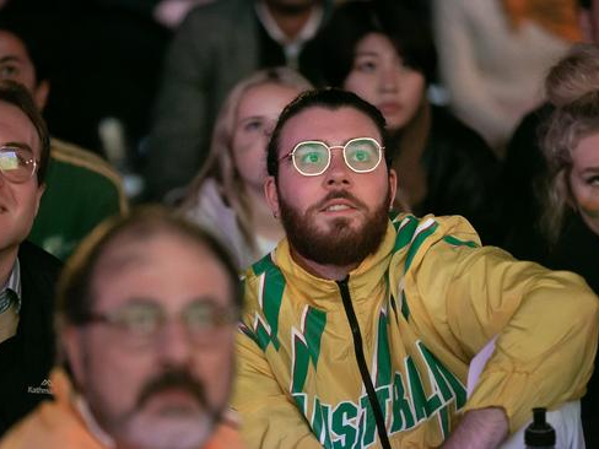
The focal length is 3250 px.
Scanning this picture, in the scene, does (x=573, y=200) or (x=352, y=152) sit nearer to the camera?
(x=352, y=152)

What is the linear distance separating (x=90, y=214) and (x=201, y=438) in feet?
17.0

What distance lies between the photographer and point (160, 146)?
11727mm

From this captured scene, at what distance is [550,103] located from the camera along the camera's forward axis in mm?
10023

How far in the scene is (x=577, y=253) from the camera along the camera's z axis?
9.32 m

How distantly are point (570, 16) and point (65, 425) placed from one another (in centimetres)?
681

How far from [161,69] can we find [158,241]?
730 centimetres

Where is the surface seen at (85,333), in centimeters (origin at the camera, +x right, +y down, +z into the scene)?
(-35, 18, 538)

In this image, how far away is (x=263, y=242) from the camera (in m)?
10.6

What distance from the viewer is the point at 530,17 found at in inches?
474

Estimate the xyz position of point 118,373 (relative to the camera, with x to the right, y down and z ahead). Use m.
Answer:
(-0.29, 0.24, 5.25)

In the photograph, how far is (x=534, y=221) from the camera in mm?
9898

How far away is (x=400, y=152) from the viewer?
10.9 metres

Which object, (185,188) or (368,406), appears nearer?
(368,406)

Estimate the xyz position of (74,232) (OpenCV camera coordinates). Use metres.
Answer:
(-0.72, 0.03, 10.33)

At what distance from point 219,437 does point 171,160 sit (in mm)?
6155

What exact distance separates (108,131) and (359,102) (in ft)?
13.7

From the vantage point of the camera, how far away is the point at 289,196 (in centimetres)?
813

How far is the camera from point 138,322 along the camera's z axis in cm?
527

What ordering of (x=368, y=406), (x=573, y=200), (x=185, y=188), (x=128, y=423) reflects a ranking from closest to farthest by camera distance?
(x=128, y=423), (x=368, y=406), (x=573, y=200), (x=185, y=188)

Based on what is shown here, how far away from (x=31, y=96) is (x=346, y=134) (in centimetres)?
113

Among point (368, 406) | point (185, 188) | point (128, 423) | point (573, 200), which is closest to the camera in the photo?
point (128, 423)
